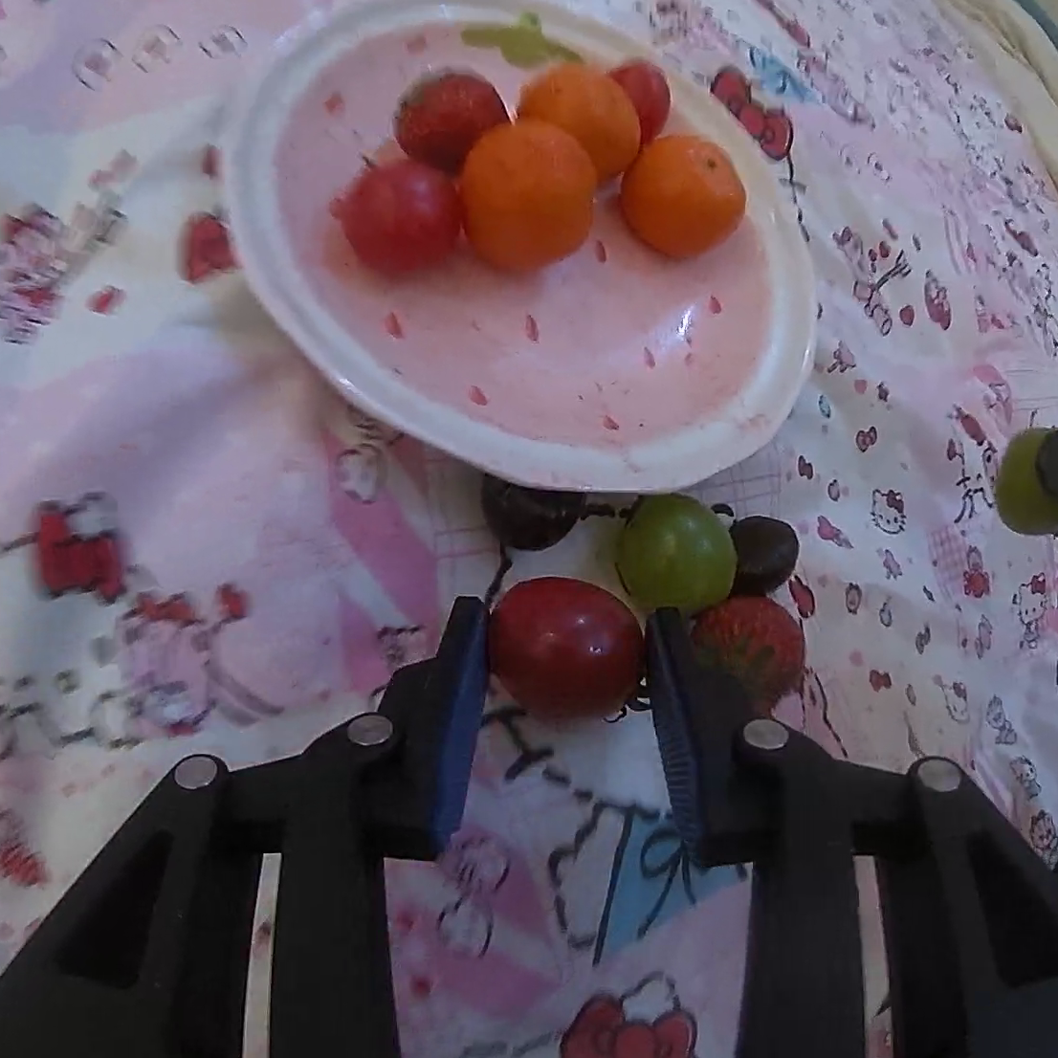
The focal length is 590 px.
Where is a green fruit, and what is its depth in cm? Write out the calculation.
Position in the image: (675, 555)
Endpoints: (616, 554), (736, 554)
Size in the image = 736 - 616 = 120 px
Actual size: about 3.2 cm
Distance from the camera = focal length * actual size / size in the image = 590 * 3.2 / 120 = 15.7 cm
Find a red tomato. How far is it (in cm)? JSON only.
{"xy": [563, 642], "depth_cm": 10.9}
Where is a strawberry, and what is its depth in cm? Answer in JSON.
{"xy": [750, 637], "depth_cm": 13.4}
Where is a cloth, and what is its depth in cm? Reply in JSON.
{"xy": [96, 538], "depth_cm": 9.3}
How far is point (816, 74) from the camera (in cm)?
27.0
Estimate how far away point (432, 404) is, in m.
0.128
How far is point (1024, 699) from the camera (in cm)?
21.2
